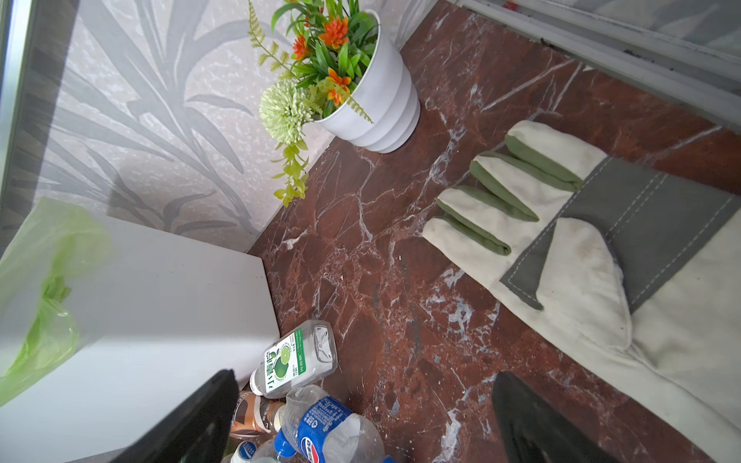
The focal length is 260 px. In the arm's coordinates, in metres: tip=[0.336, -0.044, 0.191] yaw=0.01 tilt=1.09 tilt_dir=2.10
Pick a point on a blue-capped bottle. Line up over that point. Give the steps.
Blue-capped bottle: pixel (330, 435)
Going straight down, the gripper lands at: (508, 364)
Error right in the image ≈ -0.163 m
Error up in the image ≈ -0.061 m
Image right, in the arm's axes = (cos(yaw), sin(yaw)) = (cos(0.01), sin(0.01)) = (1.000, 0.010)
Image up, in the arm's axes = (-sin(yaw), cos(yaw)) = (-0.010, 1.000)
Move = error right × image right + error up × image up = -0.163 × (1.000, 0.010) + (-0.061) × (-0.010, 1.000) = (-0.162, -0.063) m
New position = tip + move = (0.336, -0.044) + (-0.162, -0.063) = (0.174, -0.107) m
Length of the move = √((-0.162)² + (-0.063)²) = 0.174 m
Lined up to begin with (within 0.02 m)? 0.174 ≥ 0.02, so no
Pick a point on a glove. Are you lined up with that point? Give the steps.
Glove: pixel (572, 211)
Going straight down, the gripper lands at: (508, 364)
Error right in the image ≈ 0.072 m
Error up in the image ≈ 0.105 m
Image right, in the arm's axes = (cos(yaw), sin(yaw)) = (cos(0.01), sin(0.01)) = (1.000, 0.010)
Image up, in the arm's axes = (-sin(yaw), cos(yaw)) = (-0.010, 1.000)
Move = error right × image right + error up × image up = 0.072 × (1.000, 0.010) + 0.105 × (-0.010, 1.000) = (0.071, 0.106) m
New position = tip + move = (0.336, -0.044) + (0.071, 0.106) = (0.407, 0.062) m
Length of the move = √(0.071² + 0.106²) = 0.128 m
Lined up (within 0.02 m)? 0.128 ≥ 0.02, so no
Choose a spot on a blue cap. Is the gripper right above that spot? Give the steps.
Blue cap: pixel (284, 449)
Going straight down, the gripper lands at: (508, 364)
Error right in the image ≈ -0.258 m
Error up in the image ≈ -0.090 m
Image right, in the arm's axes = (cos(yaw), sin(yaw)) = (cos(0.01), sin(0.01)) = (1.000, 0.010)
Image up, in the arm's axes = (-sin(yaw), cos(yaw)) = (-0.010, 1.000)
Move = error right × image right + error up × image up = -0.258 × (1.000, 0.010) + (-0.090) × (-0.010, 1.000) = (-0.257, -0.093) m
New position = tip + move = (0.336, -0.044) + (-0.257, -0.093) = (0.079, -0.137) m
Length of the move = √((-0.257)² + (-0.093)²) = 0.273 m
Lined up (within 0.02 m)? 0.273 ≥ 0.02, so no
